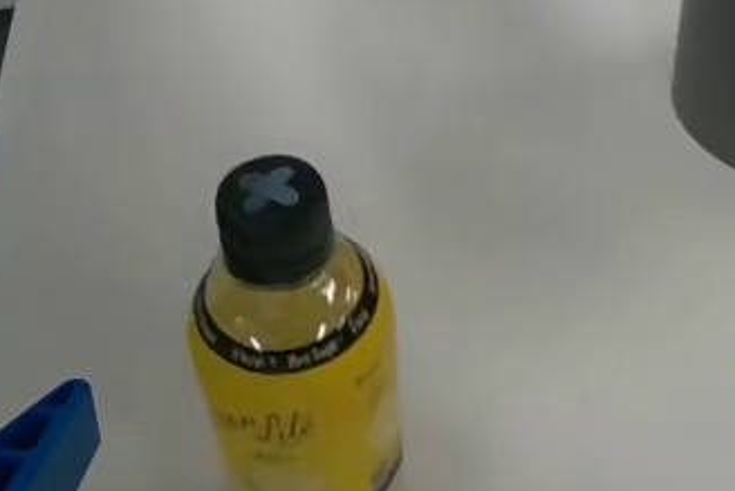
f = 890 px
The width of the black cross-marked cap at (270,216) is 3 cm.
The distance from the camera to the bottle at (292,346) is 24 cm.
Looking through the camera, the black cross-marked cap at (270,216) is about 23 cm away.
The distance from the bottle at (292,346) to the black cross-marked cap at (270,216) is 4 cm.
